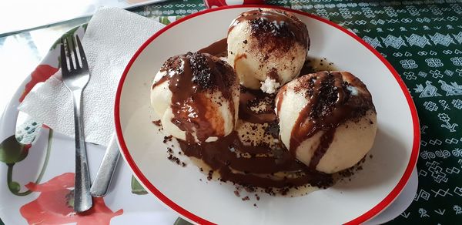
Q: Does the steamed bun dessert at (326, 119) stretch wider than 2 inches? True or false?
A: true
Q: larger object among the metal fork and the fork handle at (81, 159)?
A: metal fork
Q: Let me know the depth of the metal fork. Measure in inches. Just the number.
A: 20.6
